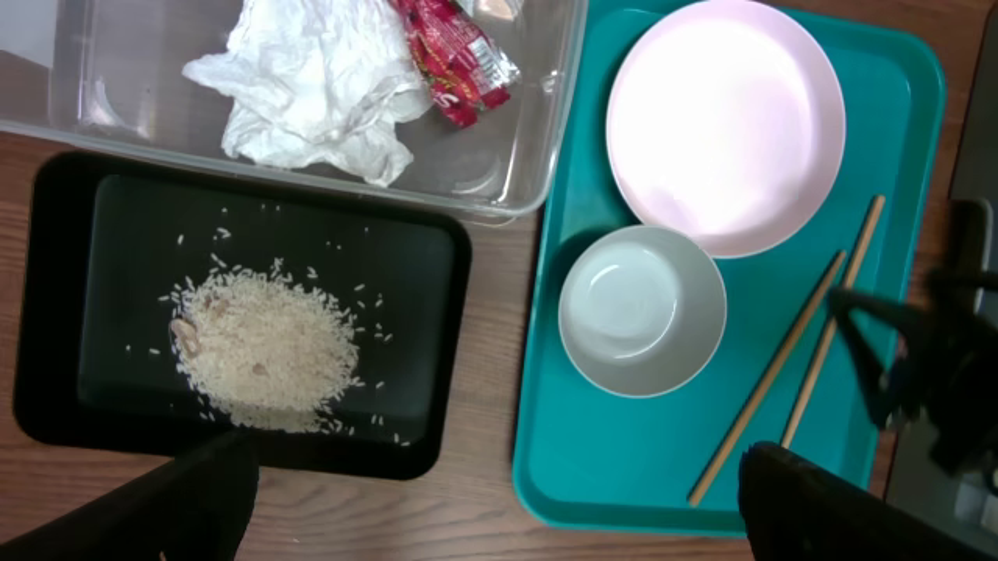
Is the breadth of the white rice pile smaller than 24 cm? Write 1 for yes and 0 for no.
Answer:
1
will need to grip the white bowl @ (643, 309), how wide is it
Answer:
About 12.4 cm.
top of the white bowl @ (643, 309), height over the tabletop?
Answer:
It reaches 4.3 cm.
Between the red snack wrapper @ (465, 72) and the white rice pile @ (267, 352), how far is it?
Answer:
That's roughly 24.3 cm.
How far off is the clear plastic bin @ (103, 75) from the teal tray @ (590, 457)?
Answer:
That's roughly 44.4 cm.
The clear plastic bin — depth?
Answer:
Somewhere near 33.5 cm.
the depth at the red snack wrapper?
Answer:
It's about 33.9 cm away.
